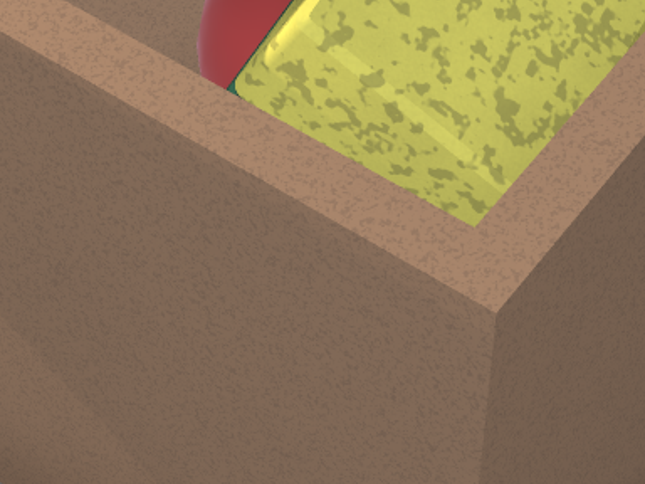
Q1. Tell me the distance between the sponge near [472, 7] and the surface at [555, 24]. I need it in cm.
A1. 2.0 cm

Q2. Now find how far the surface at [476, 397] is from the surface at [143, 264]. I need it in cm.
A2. 7.2 cm

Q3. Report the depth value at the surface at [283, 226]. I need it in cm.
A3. 34.5 cm

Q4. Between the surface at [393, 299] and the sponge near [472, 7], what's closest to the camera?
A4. the surface at [393, 299]

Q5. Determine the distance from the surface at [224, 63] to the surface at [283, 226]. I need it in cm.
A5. 16.8 cm

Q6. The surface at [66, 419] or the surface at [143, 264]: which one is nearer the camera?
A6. the surface at [143, 264]

